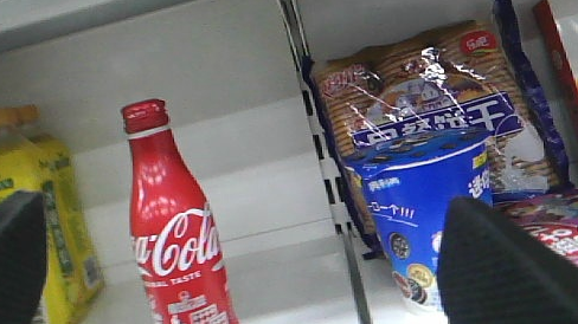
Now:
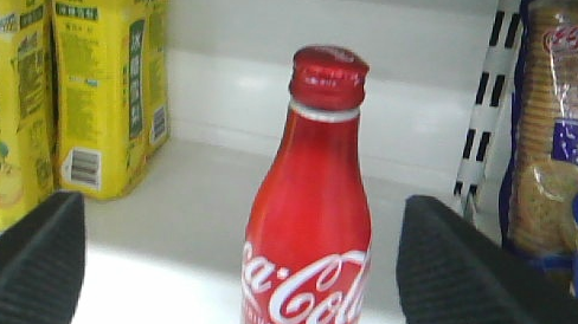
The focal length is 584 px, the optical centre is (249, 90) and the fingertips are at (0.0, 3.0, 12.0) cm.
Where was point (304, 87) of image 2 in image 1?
[130, 122]
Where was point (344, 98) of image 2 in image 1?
[153, 118]
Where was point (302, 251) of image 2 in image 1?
[159, 217]
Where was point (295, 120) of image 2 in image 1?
[132, 144]
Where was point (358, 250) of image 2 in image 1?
[196, 208]
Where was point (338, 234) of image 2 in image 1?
[178, 200]
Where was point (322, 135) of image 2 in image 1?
[149, 144]
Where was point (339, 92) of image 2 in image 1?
[149, 116]
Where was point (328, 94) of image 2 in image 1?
[143, 119]
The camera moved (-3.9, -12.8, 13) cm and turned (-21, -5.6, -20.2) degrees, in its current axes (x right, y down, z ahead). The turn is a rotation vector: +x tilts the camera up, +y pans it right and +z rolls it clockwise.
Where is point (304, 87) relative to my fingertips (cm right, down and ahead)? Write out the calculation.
In image 1: (130, 122)
Lens distortion: small
Corrected for the turn = (130, 122) rotated by (21, 5.6, 20.2) degrees = (218, -129)
Disparity in y = -129 - 87 = -216 px
Pixels from centre = -129 - 90 = -219 px
Depth = (focal length * move down - pixels from centre * move ahead) / disparity = (584 * (-12.8) - (-219) * 13) / (-216) = (-7475.2 - (-2847)) / (-216) = -4628.2 / (-216) = 21.4 cm
Right of the camera = (x - centre x) * depth / focal length = (304 - 249) * 21.4 / 584 = 2.0 cm
Down from the camera = (y - centre y) * depth / focal length = (87 - 90) * 21.4 / 584 = -0.1 cm
Offset = (right, down, depth) - fingertips = (2.0, -0.1, 21.4) - (0.0, 3.0, 12.0) = (2.0, -3.1, 9.4) cm
Between the fingers? no
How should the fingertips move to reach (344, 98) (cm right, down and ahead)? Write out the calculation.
In image 1: (153, 118)
Lens distortion: small
Corrected for the turn = (153, 118) rotated by (21, 5.6, 20.2) degrees = (241, -125)
Disparity in y = -125 - 98 = -223 px
Pixels from centre = -125 - 90 = -215 px
Depth = (focal length * move down - pixels from centre * move ahead) / disparity = (584 * (-12.8) - (-215) * 13) / (-223) = (-7475.2 - (-2795)) / (-223) = -4680.2 / (-223) = 21.0 cm
Right of the camera = (x - centre x) * depth / focal length = (344 - 249) * 21.0 / 584 = 3.4 cm
Down from the camera = (y - centre y) * depth / focal length = (98 - 90) * 21.0 / 584 = 0.3 cm
Offset = (right, down, depth) - fingertips = (3.4, 0.3, 21.0) - (0.0, 3.0, 12.0) = (3.4, -2.7, 9.0) cm
Between the fingers? no
